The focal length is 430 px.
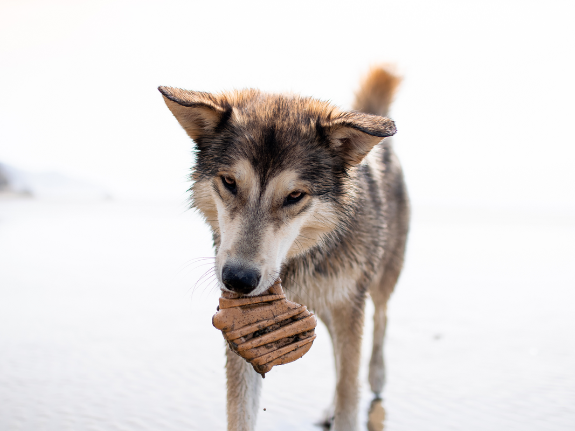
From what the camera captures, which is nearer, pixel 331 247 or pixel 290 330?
pixel 290 330

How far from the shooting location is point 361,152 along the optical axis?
247 centimetres

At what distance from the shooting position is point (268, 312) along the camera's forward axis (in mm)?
2146

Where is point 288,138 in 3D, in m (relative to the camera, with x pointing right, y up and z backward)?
(0.01, 0.42, -2.34)

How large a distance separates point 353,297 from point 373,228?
507mm

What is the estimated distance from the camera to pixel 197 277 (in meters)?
7.51

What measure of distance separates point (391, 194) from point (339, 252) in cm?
138

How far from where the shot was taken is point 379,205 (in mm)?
3189

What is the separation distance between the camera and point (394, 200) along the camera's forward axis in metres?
3.99

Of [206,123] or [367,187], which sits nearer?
[206,123]

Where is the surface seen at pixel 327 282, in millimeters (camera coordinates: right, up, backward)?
(265, -439, -2787)

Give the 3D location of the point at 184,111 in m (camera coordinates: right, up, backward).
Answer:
(-0.58, 0.59, -2.43)

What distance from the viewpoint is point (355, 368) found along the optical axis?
2959 millimetres

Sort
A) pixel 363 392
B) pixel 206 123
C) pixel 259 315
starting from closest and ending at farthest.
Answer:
pixel 259 315 < pixel 206 123 < pixel 363 392

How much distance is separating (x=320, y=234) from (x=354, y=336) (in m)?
0.87

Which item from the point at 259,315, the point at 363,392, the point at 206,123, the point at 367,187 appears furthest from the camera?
the point at 363,392

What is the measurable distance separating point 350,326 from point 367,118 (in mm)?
1424

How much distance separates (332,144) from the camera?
2.46m

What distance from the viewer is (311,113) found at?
8.51ft

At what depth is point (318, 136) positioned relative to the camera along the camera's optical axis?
8.01ft

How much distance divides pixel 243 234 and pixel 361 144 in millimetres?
885

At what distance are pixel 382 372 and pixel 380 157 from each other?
6.39ft

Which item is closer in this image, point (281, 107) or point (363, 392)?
point (281, 107)
